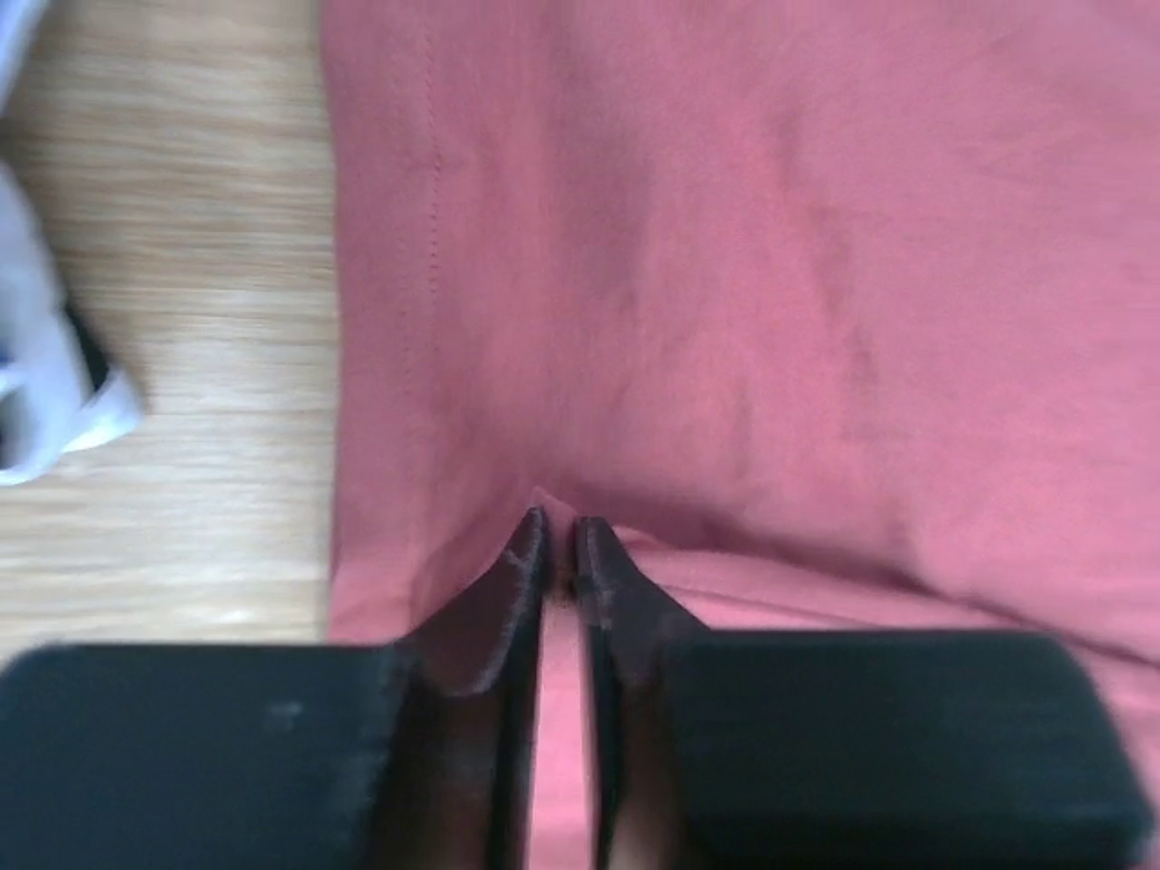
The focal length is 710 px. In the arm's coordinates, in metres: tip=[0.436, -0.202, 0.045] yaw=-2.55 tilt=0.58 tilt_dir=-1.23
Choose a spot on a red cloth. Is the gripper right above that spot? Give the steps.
Red cloth: pixel (780, 285)
Where the gripper would land: (547, 474)
Error right in the image ~ 0.058 m
Error up in the image ~ 0.045 m
Image right, in the arm's axes = (cos(yaw), sin(yaw)) = (cos(-2.55), sin(-2.55)) = (-0.830, -0.558)
Image up, in the arm's axes = (-sin(yaw), cos(yaw)) = (0.558, -0.830)
Move = error right * image right + error up * image up = 0.058 * (-0.830, -0.558) + 0.045 * (0.558, -0.830) = (-0.023, -0.070) m
New position = tip + move = (0.436, -0.202) + (-0.023, -0.070) = (0.413, -0.272) m
Length of the move = sqrt((-0.023)**2 + (-0.070)**2) = 0.074 m
Lined up (within 0.02 m)? 0.074 >= 0.02, so no
